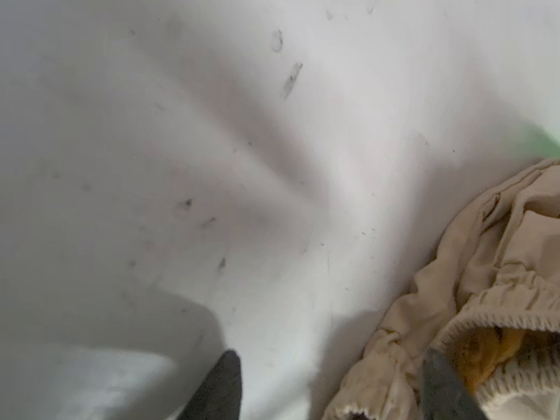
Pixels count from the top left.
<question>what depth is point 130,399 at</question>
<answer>3.7 in</answer>
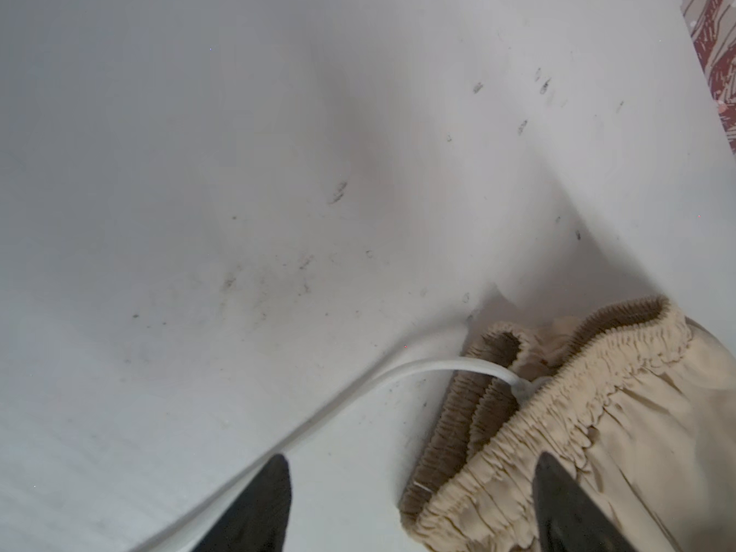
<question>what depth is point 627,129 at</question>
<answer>10.7 in</answer>
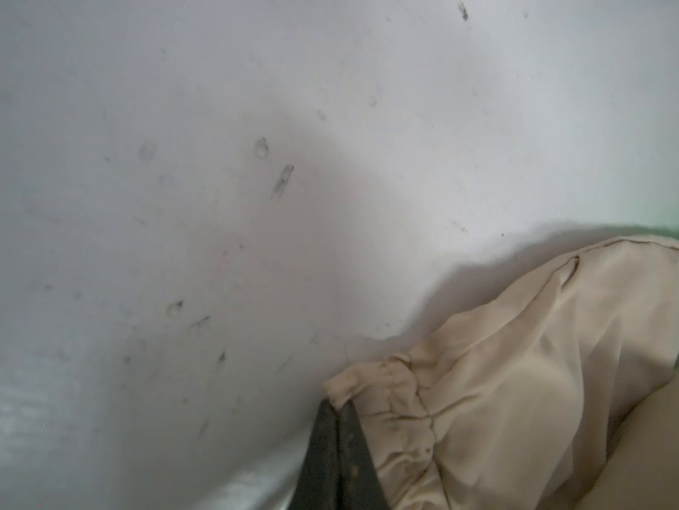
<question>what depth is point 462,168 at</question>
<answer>5.0 in</answer>
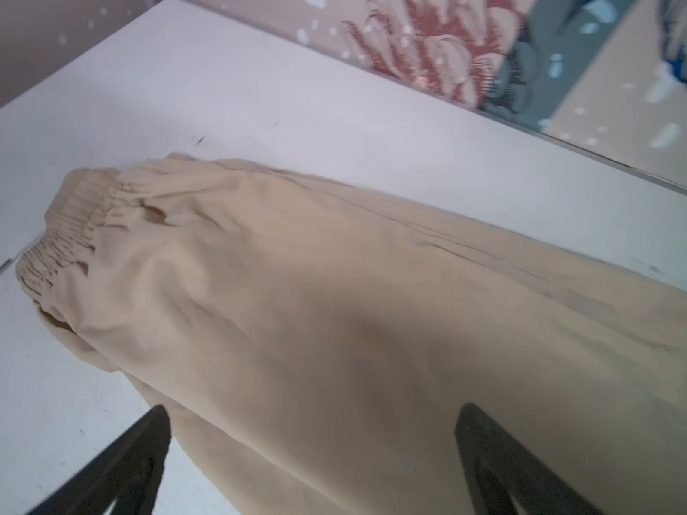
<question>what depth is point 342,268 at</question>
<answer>10.1 in</answer>
